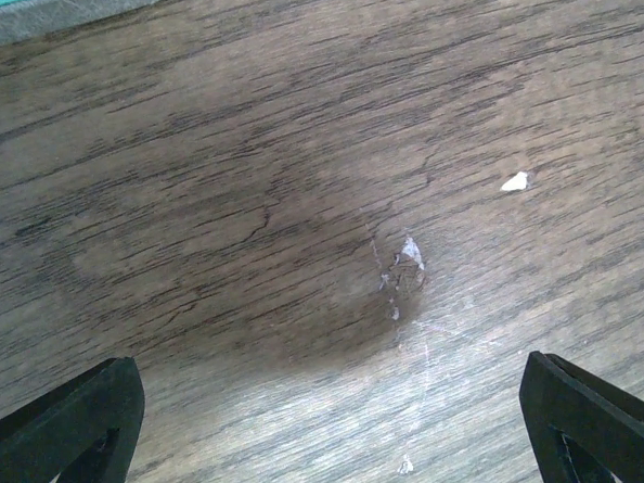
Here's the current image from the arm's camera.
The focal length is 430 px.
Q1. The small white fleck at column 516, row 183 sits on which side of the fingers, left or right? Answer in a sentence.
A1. To line up with the small white fleck at column 516, row 183, the gripper must shift right.

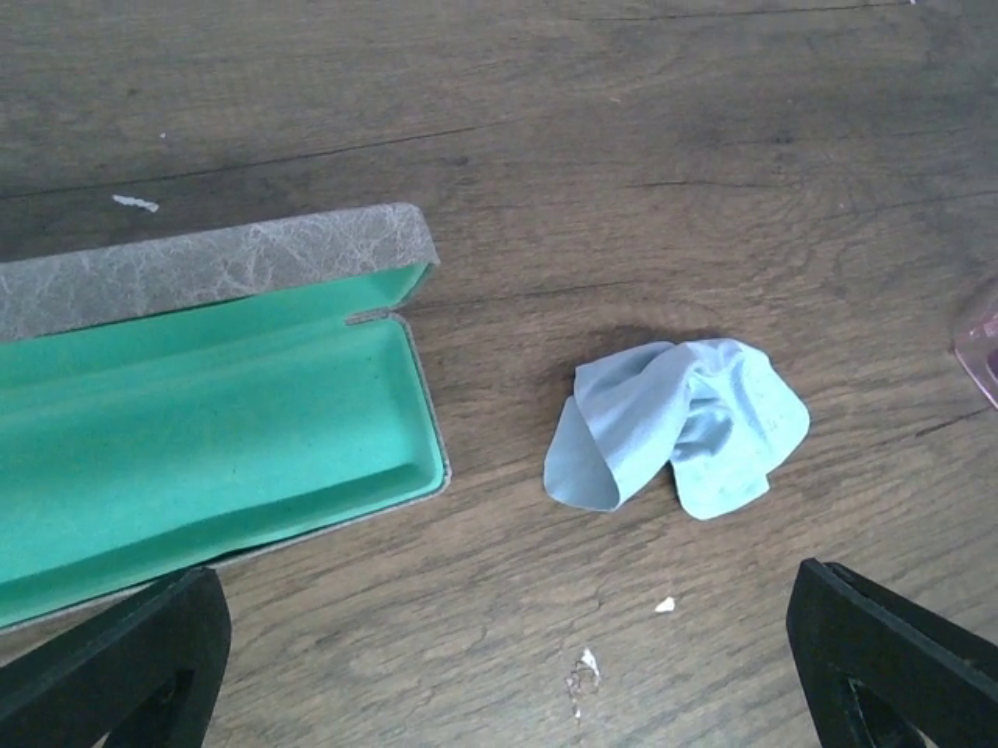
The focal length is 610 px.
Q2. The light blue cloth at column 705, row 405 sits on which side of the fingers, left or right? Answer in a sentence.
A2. To line up with the light blue cloth, the gripper must shift right.

